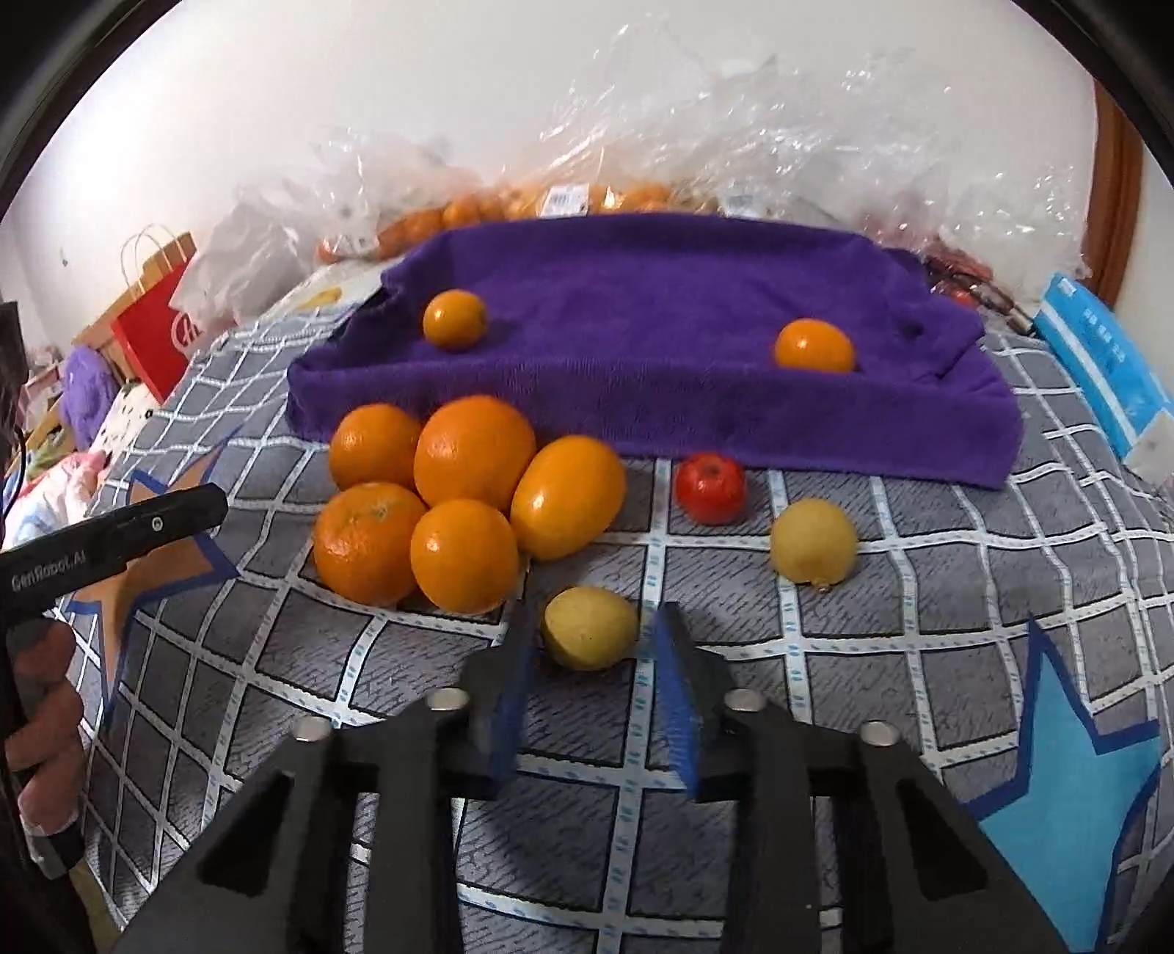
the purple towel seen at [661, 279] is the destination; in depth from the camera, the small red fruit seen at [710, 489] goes farther
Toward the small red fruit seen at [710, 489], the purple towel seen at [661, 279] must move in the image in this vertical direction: down.
